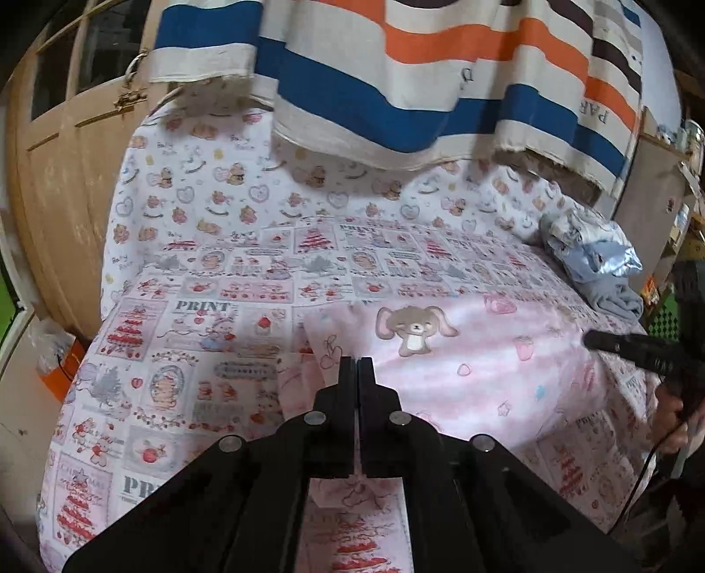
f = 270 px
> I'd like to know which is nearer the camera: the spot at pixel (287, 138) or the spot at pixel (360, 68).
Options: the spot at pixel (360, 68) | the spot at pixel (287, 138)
the spot at pixel (360, 68)
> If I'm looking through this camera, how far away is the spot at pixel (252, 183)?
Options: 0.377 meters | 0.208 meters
0.377 meters
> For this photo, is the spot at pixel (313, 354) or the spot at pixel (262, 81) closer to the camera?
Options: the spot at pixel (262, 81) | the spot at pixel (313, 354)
the spot at pixel (313, 354)
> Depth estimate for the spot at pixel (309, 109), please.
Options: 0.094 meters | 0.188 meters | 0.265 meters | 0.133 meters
0.265 meters
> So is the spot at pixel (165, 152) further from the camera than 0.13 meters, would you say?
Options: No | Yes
Yes
